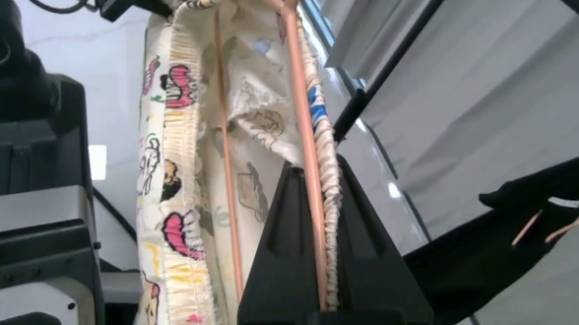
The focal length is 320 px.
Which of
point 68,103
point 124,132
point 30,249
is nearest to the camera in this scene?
point 30,249

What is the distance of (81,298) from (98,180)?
37.01 inches

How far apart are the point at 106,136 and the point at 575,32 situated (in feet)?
5.636

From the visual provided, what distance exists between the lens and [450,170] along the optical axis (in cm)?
149.3

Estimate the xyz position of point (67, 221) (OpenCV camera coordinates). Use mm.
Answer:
(-273, 72, 384)

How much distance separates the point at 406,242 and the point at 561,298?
58.3 cm

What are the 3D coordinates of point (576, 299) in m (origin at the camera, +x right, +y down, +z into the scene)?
(0.979, 0.469, 1.069)

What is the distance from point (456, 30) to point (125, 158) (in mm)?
1522

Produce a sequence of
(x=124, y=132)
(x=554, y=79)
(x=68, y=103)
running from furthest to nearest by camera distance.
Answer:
1. (x=124, y=132)
2. (x=554, y=79)
3. (x=68, y=103)

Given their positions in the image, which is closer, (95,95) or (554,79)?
(554,79)

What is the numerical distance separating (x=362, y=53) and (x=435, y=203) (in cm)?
98.9

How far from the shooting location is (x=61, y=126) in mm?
454

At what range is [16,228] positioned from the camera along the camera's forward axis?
0.365 m

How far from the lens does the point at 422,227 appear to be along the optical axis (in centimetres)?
159.2

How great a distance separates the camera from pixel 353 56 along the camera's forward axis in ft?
6.619

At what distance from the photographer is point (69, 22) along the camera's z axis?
156.7 cm

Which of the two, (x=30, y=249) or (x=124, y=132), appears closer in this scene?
(x=30, y=249)

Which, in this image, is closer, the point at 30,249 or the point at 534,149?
the point at 30,249

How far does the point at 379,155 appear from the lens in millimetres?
1833

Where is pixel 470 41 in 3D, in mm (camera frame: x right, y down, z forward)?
(777, -518, 1365)

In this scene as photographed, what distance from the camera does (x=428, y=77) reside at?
5.187ft

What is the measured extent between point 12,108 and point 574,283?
1582 mm

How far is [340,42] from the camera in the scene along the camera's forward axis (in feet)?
6.464
